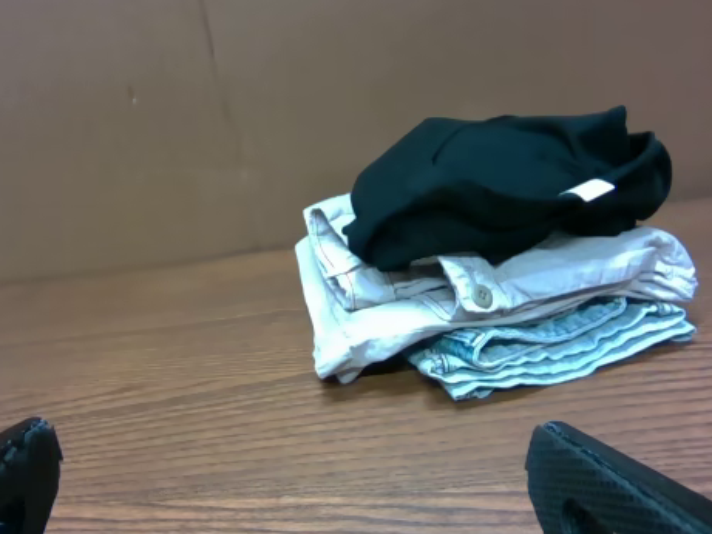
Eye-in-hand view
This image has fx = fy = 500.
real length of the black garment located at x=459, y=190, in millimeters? 237 mm
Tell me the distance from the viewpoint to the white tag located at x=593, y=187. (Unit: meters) 0.327 m
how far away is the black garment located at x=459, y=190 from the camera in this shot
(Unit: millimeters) 329 mm
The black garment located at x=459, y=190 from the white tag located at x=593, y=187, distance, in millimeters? 88 mm
